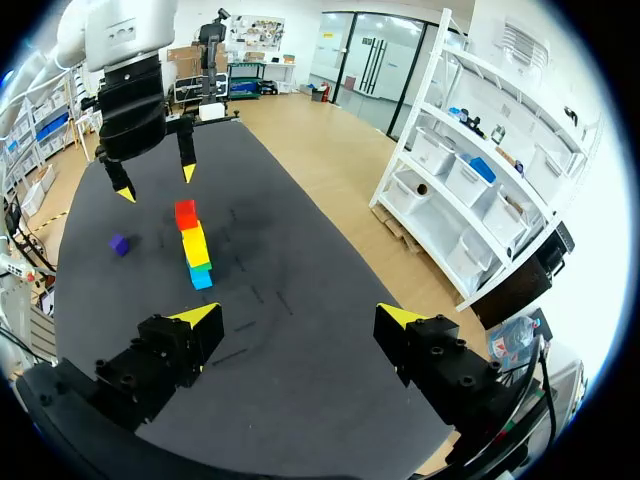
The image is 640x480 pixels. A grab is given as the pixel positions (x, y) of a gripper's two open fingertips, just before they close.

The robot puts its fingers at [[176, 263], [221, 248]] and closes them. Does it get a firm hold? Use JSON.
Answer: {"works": true}

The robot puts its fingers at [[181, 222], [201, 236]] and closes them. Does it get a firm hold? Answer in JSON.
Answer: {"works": false, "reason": "too_narrow"}

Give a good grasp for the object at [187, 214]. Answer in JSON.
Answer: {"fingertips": [[176, 234], [205, 223]]}

